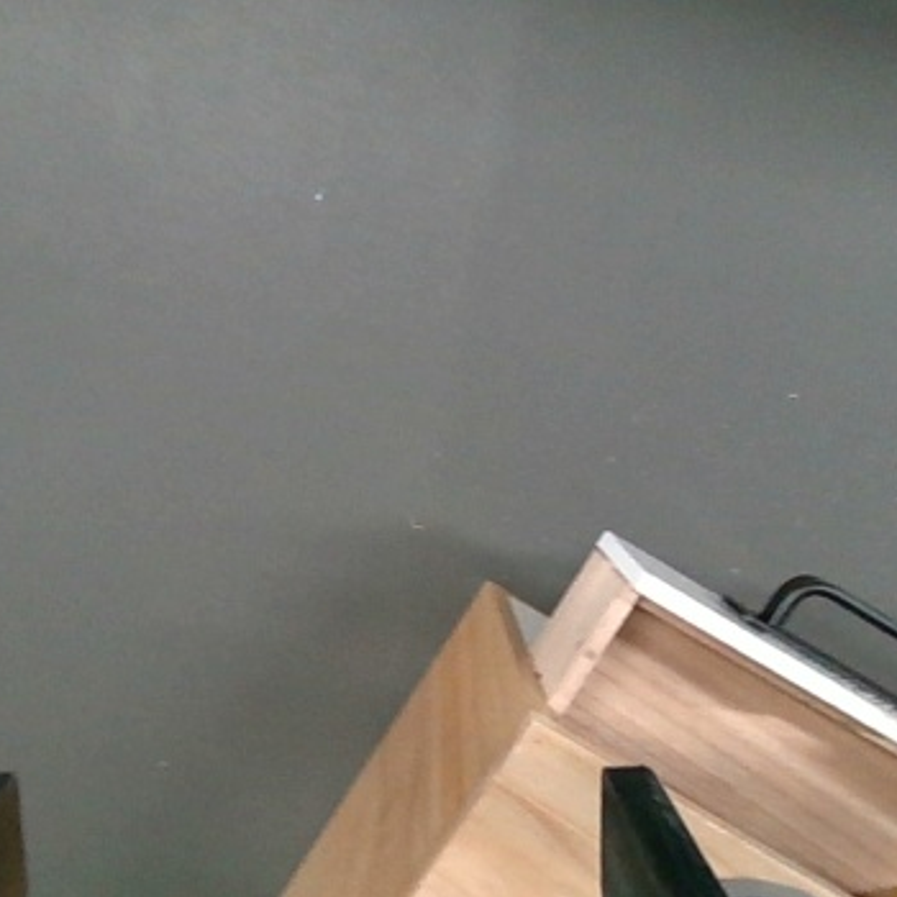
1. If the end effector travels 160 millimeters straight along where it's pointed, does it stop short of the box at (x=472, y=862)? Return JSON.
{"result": true}
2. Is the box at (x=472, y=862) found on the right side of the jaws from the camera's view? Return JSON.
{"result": true}
